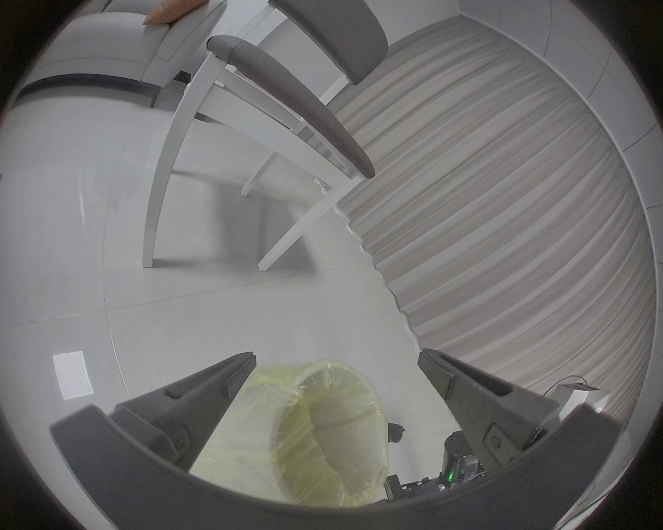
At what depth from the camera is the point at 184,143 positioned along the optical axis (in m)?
0.539

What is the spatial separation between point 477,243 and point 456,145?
0.771m

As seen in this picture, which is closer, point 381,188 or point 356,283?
point 356,283

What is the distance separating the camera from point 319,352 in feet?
1.832

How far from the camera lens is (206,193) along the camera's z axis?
53.4 centimetres

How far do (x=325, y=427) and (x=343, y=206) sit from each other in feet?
5.066

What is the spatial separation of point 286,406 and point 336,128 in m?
0.364

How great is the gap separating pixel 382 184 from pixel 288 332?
4.487ft

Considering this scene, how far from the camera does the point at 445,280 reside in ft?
3.839

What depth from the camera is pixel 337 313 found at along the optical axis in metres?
0.750

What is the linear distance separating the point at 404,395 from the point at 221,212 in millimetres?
1174

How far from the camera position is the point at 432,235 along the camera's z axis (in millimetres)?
1213

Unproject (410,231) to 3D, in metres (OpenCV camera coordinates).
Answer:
(0.613, -0.274, 1.314)

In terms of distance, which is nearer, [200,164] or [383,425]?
[383,425]

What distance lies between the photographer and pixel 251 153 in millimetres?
949

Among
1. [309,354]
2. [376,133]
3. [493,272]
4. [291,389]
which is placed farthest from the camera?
[376,133]

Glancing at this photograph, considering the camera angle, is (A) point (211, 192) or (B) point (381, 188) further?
(B) point (381, 188)

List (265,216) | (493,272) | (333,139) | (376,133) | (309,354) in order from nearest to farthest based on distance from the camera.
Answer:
(333,139)
(309,354)
(265,216)
(493,272)
(376,133)

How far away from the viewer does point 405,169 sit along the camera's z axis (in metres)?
1.296

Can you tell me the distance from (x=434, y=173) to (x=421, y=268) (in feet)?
2.452

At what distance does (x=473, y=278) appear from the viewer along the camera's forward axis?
1.090 metres

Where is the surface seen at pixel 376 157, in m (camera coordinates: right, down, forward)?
(0.399, -0.950, 1.393)

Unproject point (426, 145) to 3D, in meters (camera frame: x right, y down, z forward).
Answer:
(0.767, -0.969, 1.160)
